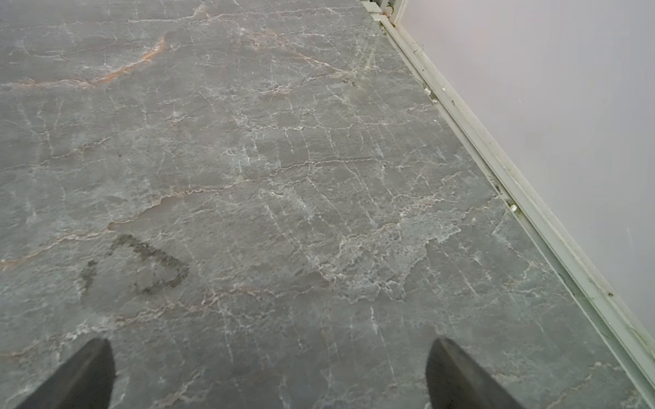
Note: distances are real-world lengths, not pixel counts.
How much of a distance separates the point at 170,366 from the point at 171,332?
0.01m

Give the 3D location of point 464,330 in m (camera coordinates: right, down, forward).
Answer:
(0.066, 0.057, 0.208)

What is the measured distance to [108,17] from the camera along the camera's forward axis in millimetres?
280

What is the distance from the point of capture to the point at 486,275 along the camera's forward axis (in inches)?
9.12

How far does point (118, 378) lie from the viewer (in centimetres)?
15.1

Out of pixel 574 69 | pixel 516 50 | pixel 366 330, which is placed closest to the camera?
pixel 366 330

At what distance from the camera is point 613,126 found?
11.27 inches

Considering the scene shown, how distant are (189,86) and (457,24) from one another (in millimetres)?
287

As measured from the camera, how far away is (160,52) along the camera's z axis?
0.888 ft

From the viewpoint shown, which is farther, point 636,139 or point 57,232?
point 636,139

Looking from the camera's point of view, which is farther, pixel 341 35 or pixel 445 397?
pixel 341 35

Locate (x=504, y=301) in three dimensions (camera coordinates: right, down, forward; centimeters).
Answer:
(9.2, 4.7, 22.5)

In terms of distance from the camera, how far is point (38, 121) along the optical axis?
0.20 meters

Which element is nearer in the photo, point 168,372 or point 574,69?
point 168,372

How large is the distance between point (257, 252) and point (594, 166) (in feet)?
0.85

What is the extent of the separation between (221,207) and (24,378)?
0.11 m

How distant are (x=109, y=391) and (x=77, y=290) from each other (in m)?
0.09

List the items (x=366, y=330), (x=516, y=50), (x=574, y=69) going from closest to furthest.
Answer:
(x=366, y=330) → (x=574, y=69) → (x=516, y=50)

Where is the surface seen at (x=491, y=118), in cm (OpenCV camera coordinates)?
(15.2, -7.9, 37.1)

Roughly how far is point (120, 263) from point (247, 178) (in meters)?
0.08

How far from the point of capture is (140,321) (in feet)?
0.54

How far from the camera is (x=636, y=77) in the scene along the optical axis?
10.61 inches

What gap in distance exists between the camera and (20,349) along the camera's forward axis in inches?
5.68
